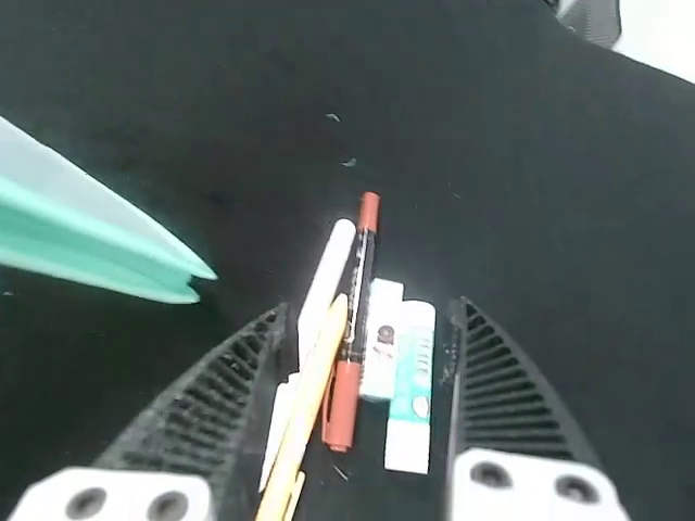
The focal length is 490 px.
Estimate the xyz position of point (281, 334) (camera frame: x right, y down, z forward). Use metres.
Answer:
(-0.015, 0.020, 0.122)

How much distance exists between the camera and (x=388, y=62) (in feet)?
1.098

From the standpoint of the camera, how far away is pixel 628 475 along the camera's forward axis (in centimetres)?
25.1

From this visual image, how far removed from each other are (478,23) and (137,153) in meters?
0.259

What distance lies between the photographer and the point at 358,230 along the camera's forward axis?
27.5cm

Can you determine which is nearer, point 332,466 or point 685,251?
point 332,466

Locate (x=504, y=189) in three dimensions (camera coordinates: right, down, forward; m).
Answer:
(0.102, -0.040, 0.310)

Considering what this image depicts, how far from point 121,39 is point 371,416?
266 mm

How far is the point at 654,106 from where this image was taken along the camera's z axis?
362mm

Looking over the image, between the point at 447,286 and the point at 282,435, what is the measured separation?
4.68 inches

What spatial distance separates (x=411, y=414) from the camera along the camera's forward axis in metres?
0.233

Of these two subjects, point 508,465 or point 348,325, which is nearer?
point 508,465

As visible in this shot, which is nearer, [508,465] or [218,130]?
[508,465]

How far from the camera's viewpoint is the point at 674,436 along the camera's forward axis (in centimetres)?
26.3

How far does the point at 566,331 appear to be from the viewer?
0.911 feet

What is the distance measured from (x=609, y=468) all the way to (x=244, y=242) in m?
0.221

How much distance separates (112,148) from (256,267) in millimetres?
105

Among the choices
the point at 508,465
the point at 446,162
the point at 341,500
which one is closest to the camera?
the point at 508,465

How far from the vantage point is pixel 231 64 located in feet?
1.020

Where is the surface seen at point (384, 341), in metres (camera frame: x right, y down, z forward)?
(0.022, 0.044, 0.245)

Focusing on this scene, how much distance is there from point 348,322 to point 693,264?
0.749ft

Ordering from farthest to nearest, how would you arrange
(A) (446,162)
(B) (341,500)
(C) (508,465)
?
1. (A) (446,162)
2. (B) (341,500)
3. (C) (508,465)

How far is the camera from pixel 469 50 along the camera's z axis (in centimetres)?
35.3
